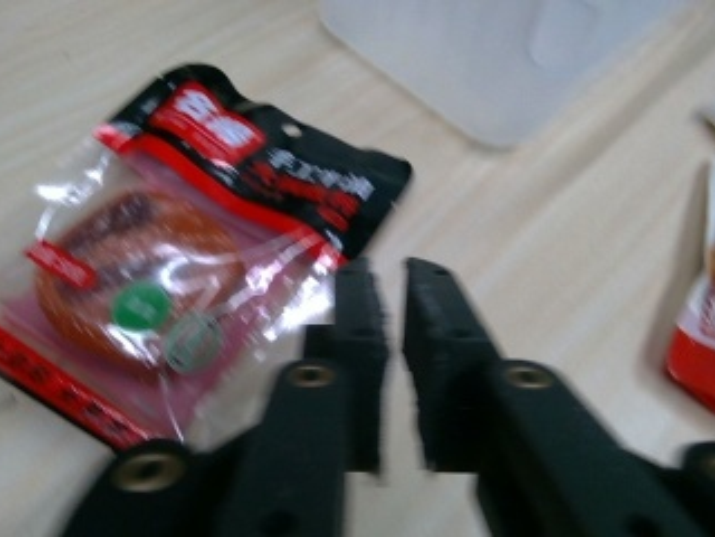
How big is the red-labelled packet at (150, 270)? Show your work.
Actual span ≈ 13.8 cm
Endpoints: (15, 382), (319, 132)
Span in the image = sqrt((319 - 15)^2 + (382 - 132)^2) = 394 px
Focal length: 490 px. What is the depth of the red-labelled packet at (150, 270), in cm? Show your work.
Distance = focal length * actual span / span in the image = 490 * 13.8 / 394 = 17.2 cm
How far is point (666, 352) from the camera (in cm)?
18.1
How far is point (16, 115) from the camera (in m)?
0.208
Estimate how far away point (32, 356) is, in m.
0.144
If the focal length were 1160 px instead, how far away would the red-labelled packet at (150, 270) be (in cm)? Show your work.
Distance = focal length * actual span / span in the image = 1160 * 13.8 / 394 = 40.6 cm
